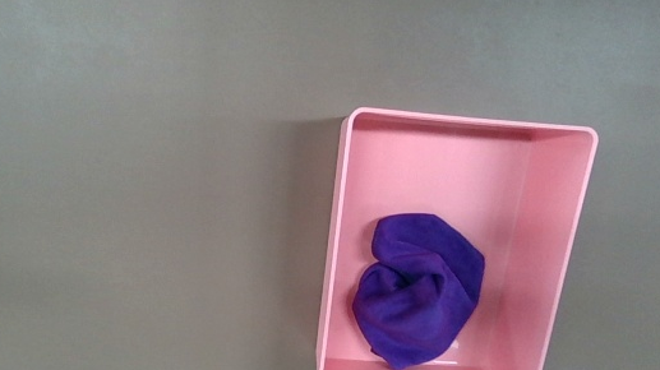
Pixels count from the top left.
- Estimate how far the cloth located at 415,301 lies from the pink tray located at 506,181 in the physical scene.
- Roughly 17.8 cm.
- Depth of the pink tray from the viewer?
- Roughly 57.5 cm.
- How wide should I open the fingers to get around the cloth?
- Somewhere near 13.9 cm.
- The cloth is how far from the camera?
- Roughly 56.0 cm from the viewpoint.
